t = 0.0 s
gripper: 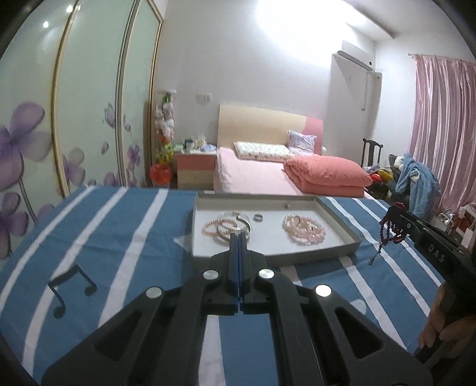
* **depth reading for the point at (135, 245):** 28.4 centimeters
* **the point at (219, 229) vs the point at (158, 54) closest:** the point at (219, 229)
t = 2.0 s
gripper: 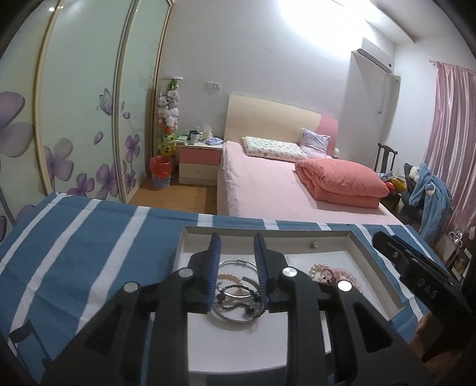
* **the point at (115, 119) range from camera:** 110.2 centimeters
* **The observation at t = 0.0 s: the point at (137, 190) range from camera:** 47.5 centimeters
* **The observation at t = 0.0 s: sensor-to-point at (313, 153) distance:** 233.5 centimeters
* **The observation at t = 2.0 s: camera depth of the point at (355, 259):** 28.8 centimeters
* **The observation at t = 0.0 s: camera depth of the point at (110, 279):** 20.5 centimeters
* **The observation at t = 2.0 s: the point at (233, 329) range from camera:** 16.8 centimeters
